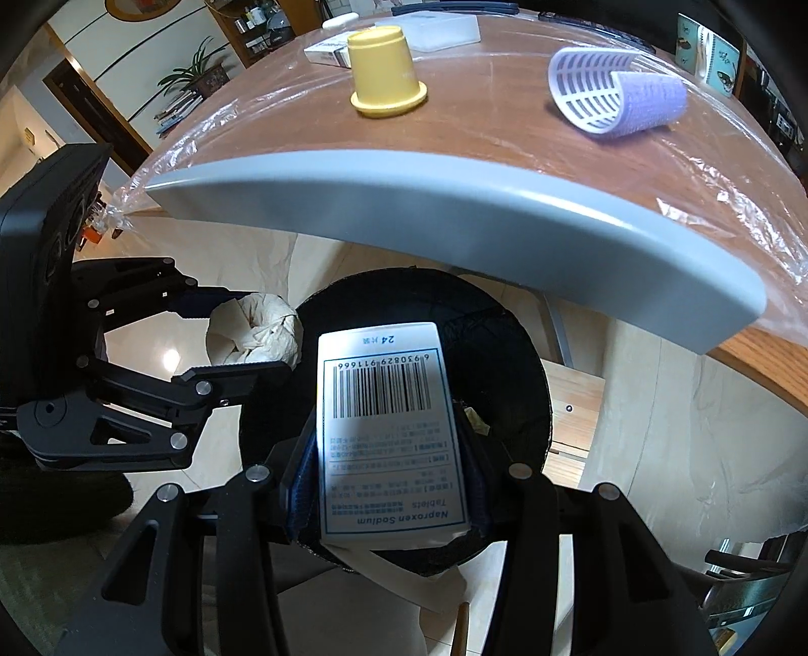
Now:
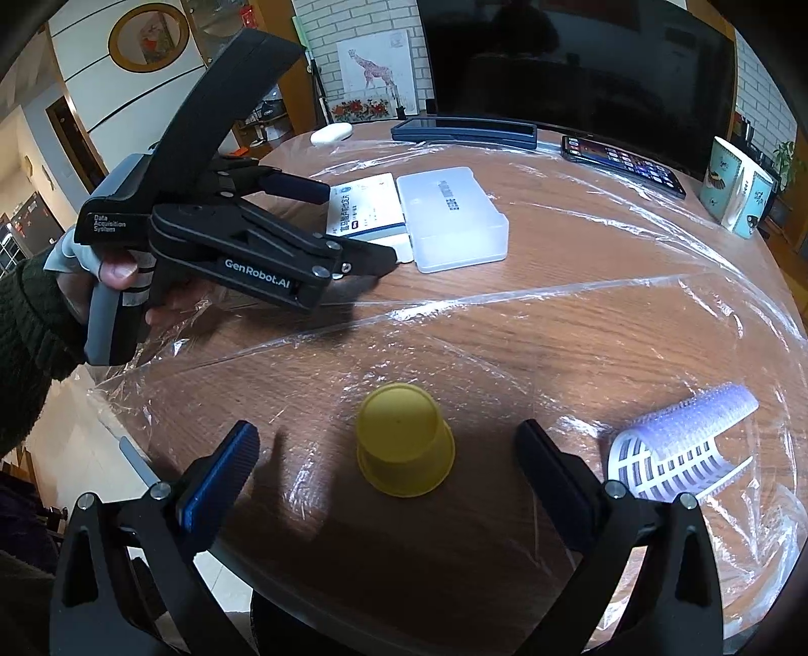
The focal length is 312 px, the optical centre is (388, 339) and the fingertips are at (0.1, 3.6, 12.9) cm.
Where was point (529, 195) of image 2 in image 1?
[499, 28]
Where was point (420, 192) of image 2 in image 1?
[409, 22]
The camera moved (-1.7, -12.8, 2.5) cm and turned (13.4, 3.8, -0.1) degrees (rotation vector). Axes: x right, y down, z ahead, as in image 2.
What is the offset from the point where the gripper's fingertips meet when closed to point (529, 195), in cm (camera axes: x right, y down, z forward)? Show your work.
In image 1: (499, 28)
Lens distortion: too large to triangulate
Depth ≈ 19.9 cm
Right of the camera ≈ 10.6 cm
Down from the camera ≈ -10.9 cm
Offset = (right, down, depth) - fingertips = (10.6, -10.9, 19.9) - (0.1, 3.6, 12.9) = (10.5, -14.5, 7.0) cm
Between the fingers? no
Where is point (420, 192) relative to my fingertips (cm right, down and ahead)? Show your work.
In image 1: (409, 22)
Lens distortion: too large to triangulate
Depth ≈ 17.8 cm
Right of the camera ≈ 2.0 cm
Down from the camera ≈ -9.2 cm
Offset = (right, down, depth) - fingertips = (2.0, -9.2, 17.8) - (0.1, 3.6, 12.9) = (1.9, -12.8, 4.9) cm
Between the fingers? no
